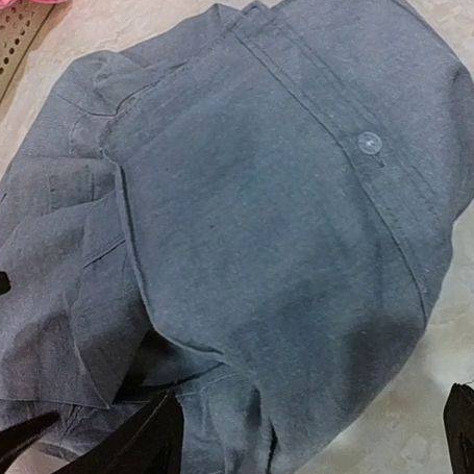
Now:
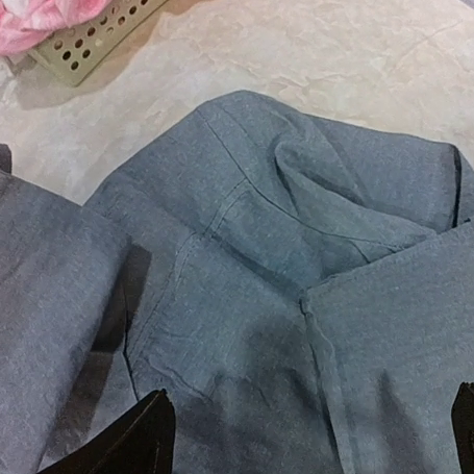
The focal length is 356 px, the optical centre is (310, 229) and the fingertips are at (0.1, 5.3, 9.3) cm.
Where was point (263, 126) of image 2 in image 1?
[86, 74]
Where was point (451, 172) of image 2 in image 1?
[218, 21]
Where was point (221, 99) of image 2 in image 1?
[62, 75]
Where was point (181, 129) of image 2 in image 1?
[45, 108]
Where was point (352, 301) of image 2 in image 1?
[130, 129]
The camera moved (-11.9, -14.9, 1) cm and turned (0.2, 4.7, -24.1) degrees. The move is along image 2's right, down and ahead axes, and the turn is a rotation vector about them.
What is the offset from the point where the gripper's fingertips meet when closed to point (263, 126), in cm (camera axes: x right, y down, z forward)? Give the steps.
In image 1: (86, 74)
Lens distortion: too large to triangulate
Depth ~ 23.8 cm
Right of the camera ~ -3.3 cm
Down from the camera ~ -7.2 cm
Offset = (right, down, depth) - fingertips = (-3.3, -7.2, 23.8) - (0.1, 5.3, 9.3) = (-3.4, -12.5, 14.5) cm
Is that point where the fingertips would close? no
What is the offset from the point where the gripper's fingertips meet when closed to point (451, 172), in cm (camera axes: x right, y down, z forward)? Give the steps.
In image 1: (218, 21)
Lens distortion: too large to triangulate
Depth ~ 23.8 cm
Right of the camera ~ 10.1 cm
Down from the camera ~ -4.1 cm
Offset = (right, down, depth) - fingertips = (10.1, -4.1, 23.8) - (0.1, 5.3, 9.3) = (10.0, -9.4, 14.5) cm
Is that point where the fingertips would close? no
